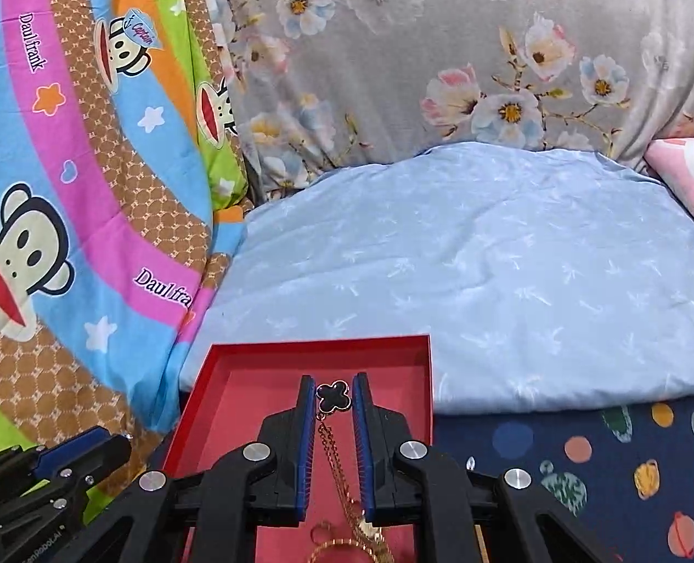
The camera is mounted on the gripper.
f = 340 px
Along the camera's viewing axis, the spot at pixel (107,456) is 0.13 metres out.
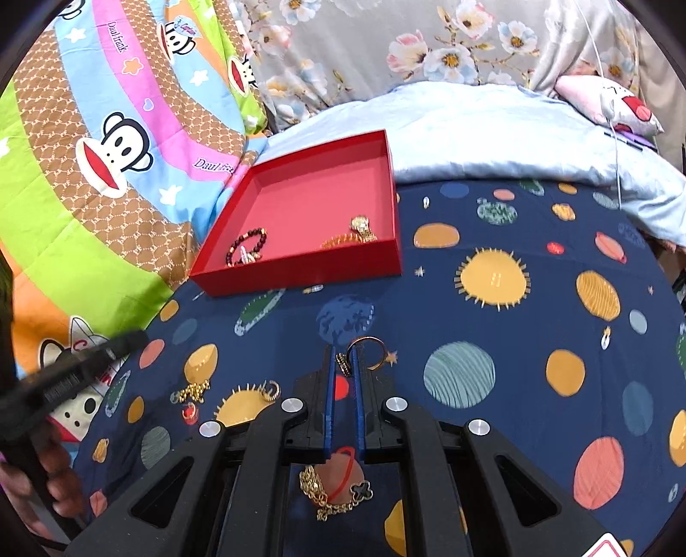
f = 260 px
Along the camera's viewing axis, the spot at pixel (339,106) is 0.91 metres out.
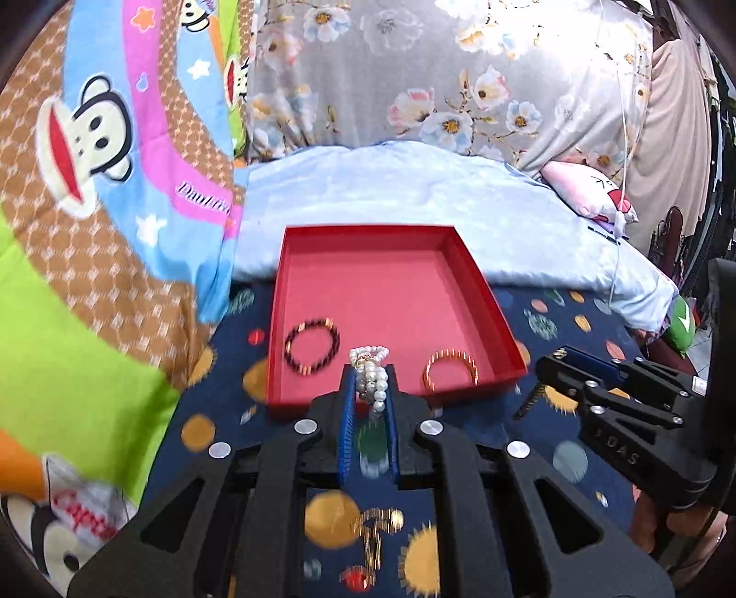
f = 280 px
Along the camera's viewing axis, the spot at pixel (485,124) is 0.91 metres out.
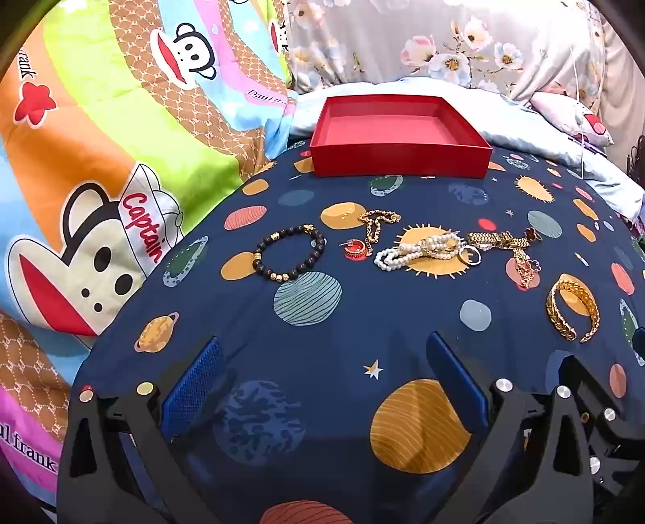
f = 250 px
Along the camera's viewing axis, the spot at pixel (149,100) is 0.25 metres out.
